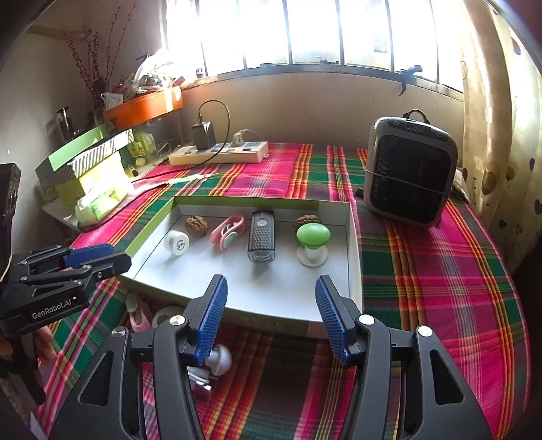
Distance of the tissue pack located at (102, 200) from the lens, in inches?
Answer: Around 12 inches
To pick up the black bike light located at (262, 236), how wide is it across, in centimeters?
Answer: Around 3 centimeters
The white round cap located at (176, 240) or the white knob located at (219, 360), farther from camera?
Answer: The white round cap
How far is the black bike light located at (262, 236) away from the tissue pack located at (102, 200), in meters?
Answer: Around 0.35 meters
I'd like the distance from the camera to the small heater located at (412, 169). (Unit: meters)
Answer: Around 0.19 meters
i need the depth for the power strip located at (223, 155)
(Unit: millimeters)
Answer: Around 435 millimeters
